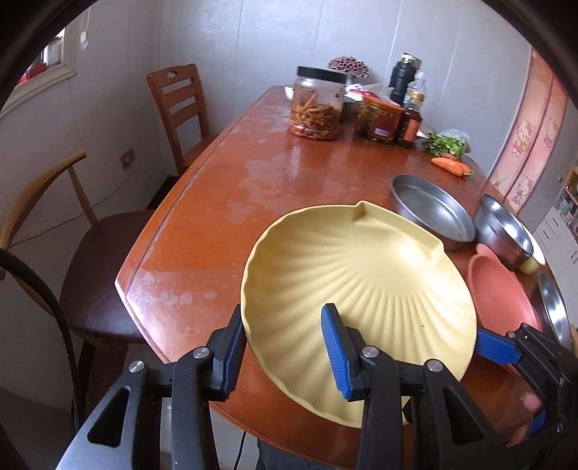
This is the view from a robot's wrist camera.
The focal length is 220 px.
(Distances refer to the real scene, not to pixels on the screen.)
distance the spot at <105, 325> to the spot at <192, 274>: 46.4cm
camera depth of the spot at <192, 274>: 16.3cm
nearer to lens (the spot at <163, 305> / the spot at <203, 187>): the spot at <163, 305>
depth to the spot at <262, 139>: 35.0cm
farther item, the spot at <105, 325> vs the spot at <194, 297>: the spot at <105, 325>
